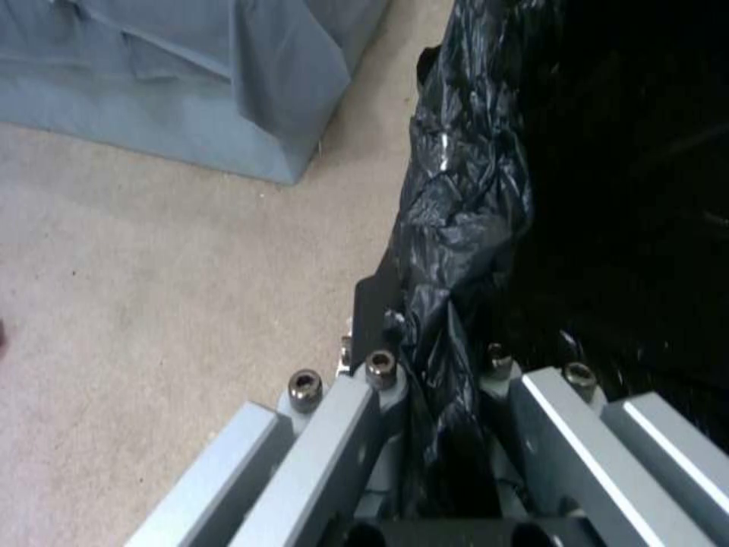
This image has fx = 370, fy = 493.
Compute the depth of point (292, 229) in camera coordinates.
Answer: 62.0 cm
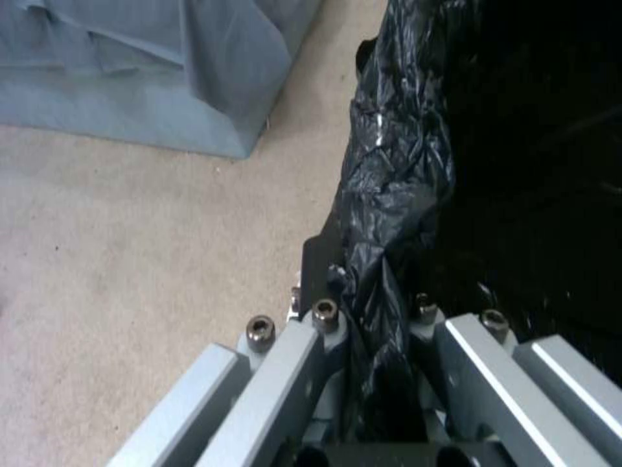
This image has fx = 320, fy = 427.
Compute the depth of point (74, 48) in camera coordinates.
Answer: 54.1 cm
